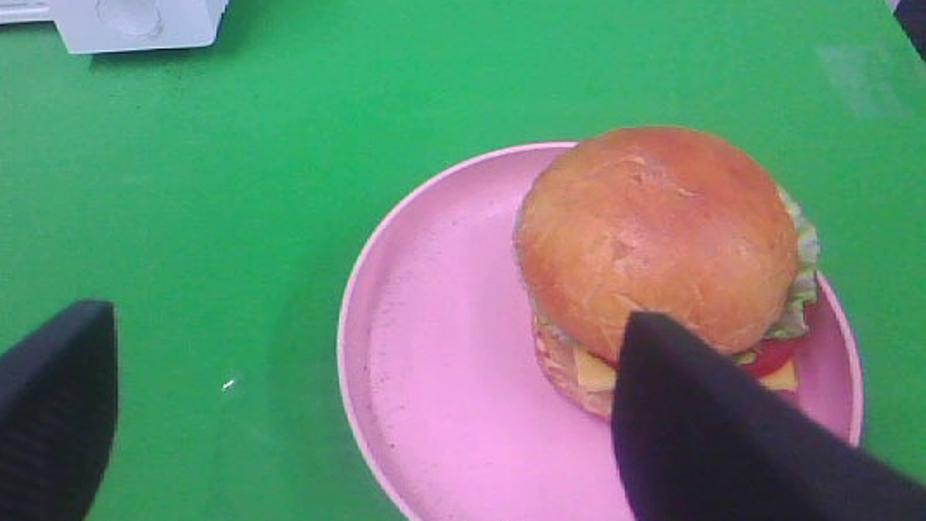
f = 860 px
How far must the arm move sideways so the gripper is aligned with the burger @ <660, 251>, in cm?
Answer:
10.0 cm right or so.
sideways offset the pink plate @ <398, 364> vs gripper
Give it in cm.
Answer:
1.5 cm right.
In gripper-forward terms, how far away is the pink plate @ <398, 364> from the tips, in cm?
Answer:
About 21.2 cm, forward only.
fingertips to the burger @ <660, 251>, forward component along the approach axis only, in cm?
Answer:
The burger @ <660, 251> is 15.8 cm ahead.
